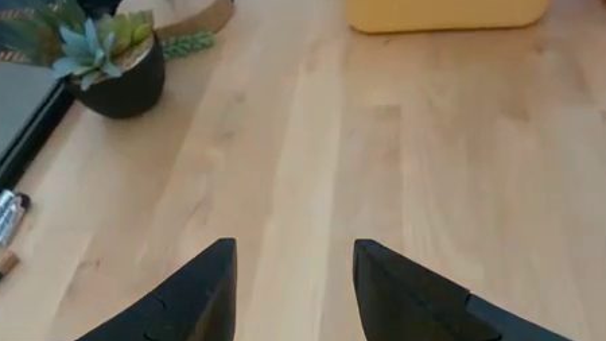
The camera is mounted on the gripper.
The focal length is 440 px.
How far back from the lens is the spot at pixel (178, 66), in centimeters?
about 47.4 centimeters
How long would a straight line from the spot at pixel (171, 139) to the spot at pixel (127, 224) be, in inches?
about 3.7 inches
